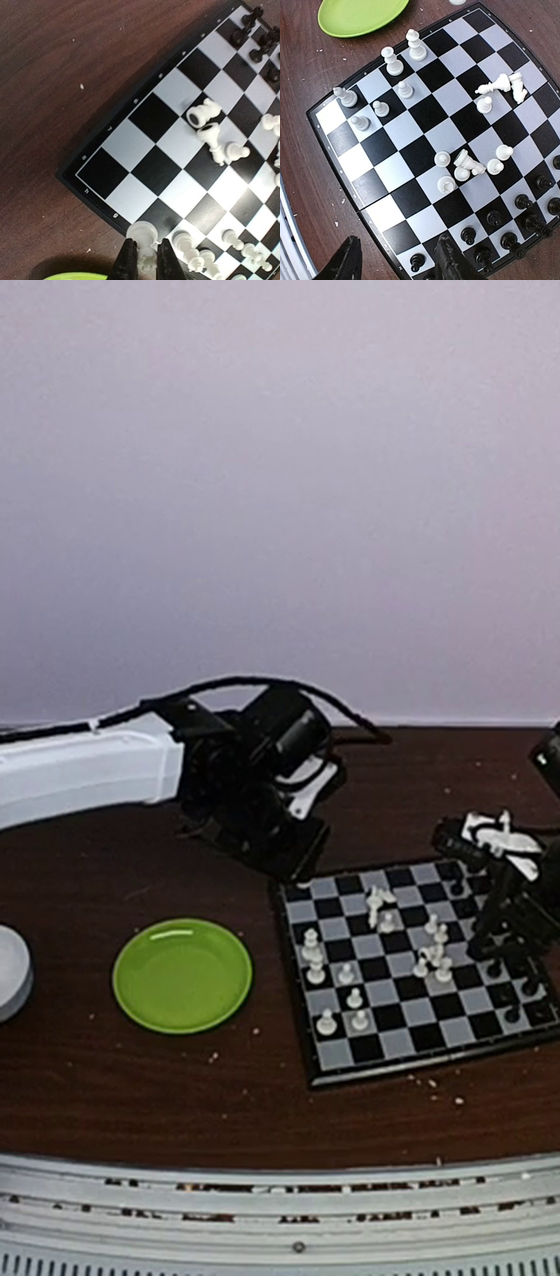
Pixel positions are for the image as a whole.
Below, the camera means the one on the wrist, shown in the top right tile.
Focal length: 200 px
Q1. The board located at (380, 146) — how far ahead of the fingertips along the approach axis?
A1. approx. 12.6cm

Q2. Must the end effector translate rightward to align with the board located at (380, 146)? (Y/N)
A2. N

